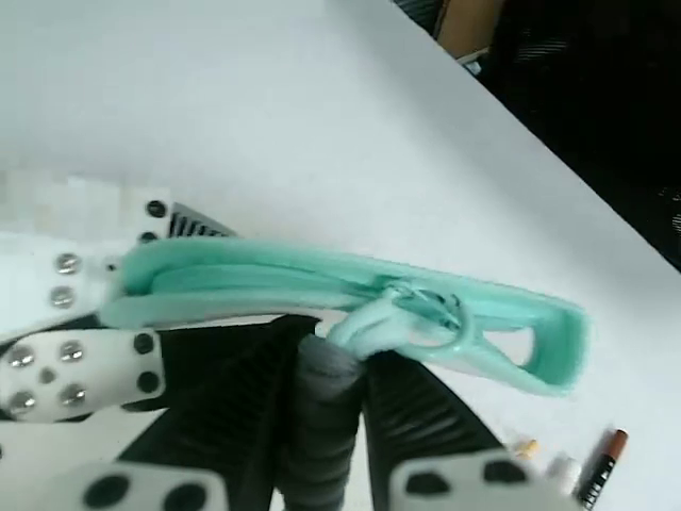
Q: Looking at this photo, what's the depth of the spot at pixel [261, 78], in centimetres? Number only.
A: 41
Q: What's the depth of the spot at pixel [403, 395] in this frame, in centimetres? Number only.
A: 10
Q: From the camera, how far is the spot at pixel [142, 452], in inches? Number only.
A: 3
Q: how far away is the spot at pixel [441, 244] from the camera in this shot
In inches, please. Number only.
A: 15
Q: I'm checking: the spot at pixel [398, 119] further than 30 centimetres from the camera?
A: yep
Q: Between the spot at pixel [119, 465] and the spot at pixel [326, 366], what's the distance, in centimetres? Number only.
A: 4
